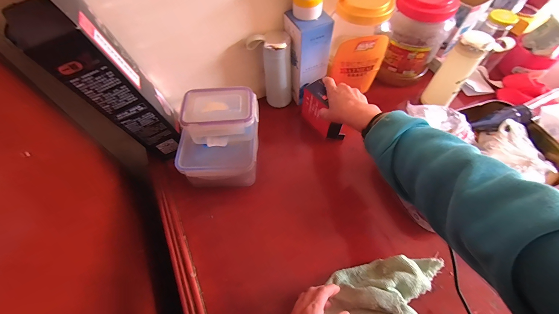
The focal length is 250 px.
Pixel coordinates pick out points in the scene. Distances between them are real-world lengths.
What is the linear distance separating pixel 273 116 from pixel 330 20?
0.251 meters

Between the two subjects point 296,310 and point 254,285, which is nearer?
point 296,310

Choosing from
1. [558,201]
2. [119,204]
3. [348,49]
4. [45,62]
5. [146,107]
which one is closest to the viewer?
[558,201]

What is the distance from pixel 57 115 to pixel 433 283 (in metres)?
0.658

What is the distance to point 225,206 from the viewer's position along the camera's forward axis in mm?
489

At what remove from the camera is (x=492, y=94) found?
0.620 metres

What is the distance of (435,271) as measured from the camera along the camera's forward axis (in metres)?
0.413

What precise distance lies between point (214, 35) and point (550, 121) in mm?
679

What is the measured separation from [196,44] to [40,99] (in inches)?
10.77

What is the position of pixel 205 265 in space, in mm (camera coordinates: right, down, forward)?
(-132, 193, 436)

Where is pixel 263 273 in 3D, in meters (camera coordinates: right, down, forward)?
(-0.028, 0.204, 0.431)

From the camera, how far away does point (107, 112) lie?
387 millimetres

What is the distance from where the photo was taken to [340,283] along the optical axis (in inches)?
15.82

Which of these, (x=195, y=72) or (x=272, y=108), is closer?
(x=195, y=72)

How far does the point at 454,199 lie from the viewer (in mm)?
240

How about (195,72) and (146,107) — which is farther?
(195,72)

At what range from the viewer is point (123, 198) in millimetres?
468

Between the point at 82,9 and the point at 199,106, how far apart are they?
0.626ft

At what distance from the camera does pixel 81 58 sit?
315 millimetres

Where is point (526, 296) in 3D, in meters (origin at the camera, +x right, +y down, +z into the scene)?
(0.193, 0.109, 0.192)

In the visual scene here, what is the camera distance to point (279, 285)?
423 millimetres

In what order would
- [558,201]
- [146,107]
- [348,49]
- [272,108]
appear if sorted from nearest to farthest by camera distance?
1. [558,201]
2. [146,107]
3. [348,49]
4. [272,108]

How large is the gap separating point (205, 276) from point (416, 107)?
47.6 centimetres
